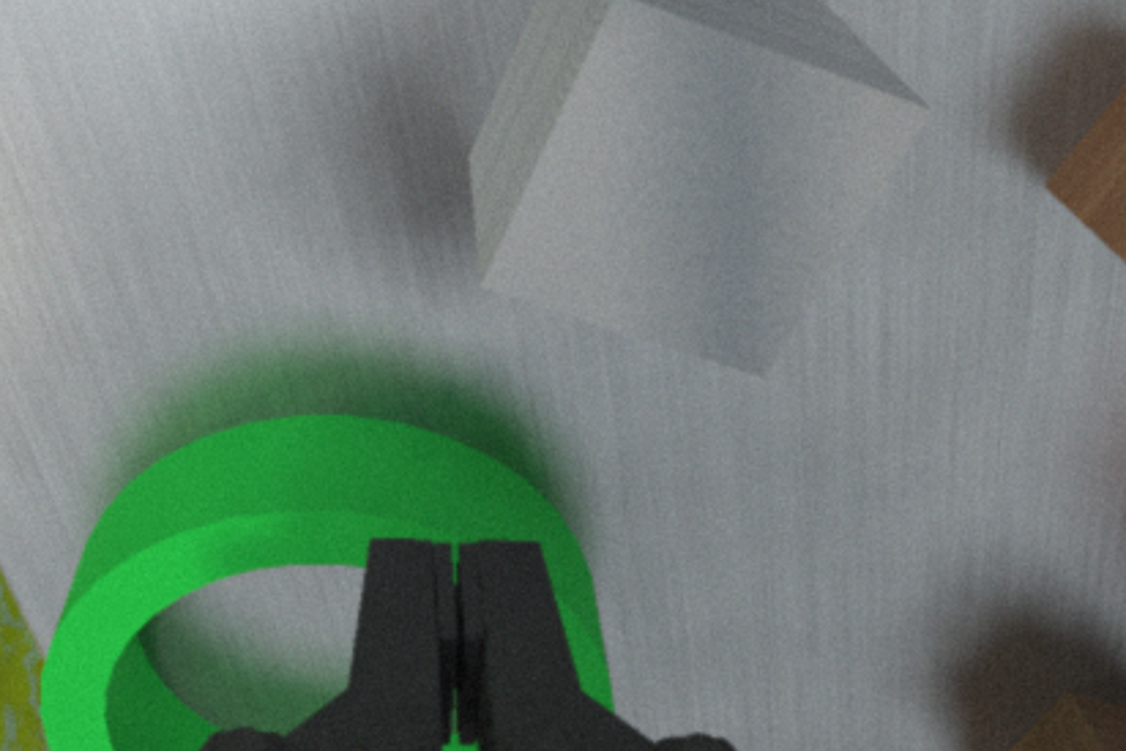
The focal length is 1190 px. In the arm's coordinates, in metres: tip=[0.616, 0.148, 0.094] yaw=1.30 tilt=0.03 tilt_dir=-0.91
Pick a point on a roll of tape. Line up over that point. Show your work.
Roll of tape: at (258, 522)
Where the gripper would land: (444, 378)
Error right in the picture ≈ -0.028 m
Error up in the picture ≈ -0.011 m
Picture right, in the arm's axes = (cos(yaw), sin(yaw)) = (cos(1.30), sin(1.30)) = (0.267, 0.964)
Picture up, in the arm's axes = (-sin(yaw), cos(yaw)) = (-0.964, 0.267)
Move = error right × picture right + error up × picture up = -0.028 × (0.267, 0.964) + (-0.011) × (-0.964, 0.267) = (0.003, -0.030) m
Goal = tip + move = (0.616, 0.148) + (0.003, -0.030) = (0.619, 0.118) m
Distance to move = √(0.003² + (-0.030)²) = 0.030 m
Already lined up (within 0.02 m)? 0.030 ≥ 0.02, so no
